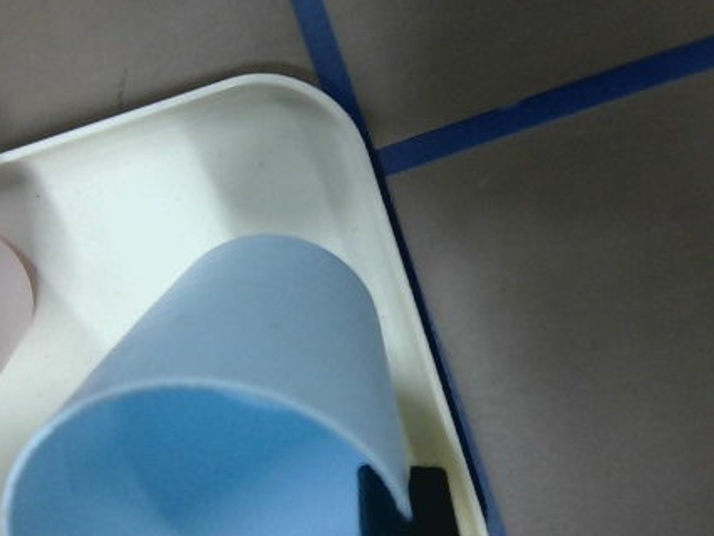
Tell me the distance from the viewpoint to the cup at [235, 409]. Answer in a sentence.
=> Along the camera's viewing axis, the cup at [235, 409] is 21.8 centimetres out.
what depth is the surface at [218, 513] at
Answer in a sentence.
=> Measured from the camera, the surface at [218, 513] is 19.9 centimetres away.
I need to know: is the surface at [114, 290] over 50 centimetres from the camera? (yes/no)
=> no
depth from camera for the surface at [356, 221]
Answer in a sentence.
=> The distance from the camera to the surface at [356, 221] is 26.7 centimetres.
please estimate depth for the surface at [429, 432]
Answer in a sentence.
=> The depth of the surface at [429, 432] is 29.5 centimetres.
Please tell me the depth of the surface at [94, 7] as seen from the camera. Answer in a sentence.
=> The estimated depth of the surface at [94, 7] from the camera is 24.8 centimetres.
The surface at [404, 340] closer than 66 centimetres to the lens? (yes/no)
=> yes
Distance of the surface at [377, 501] from the lens? Answer in a sentence.
=> From the viewpoint of this photo, the surface at [377, 501] is 14.3 centimetres away.
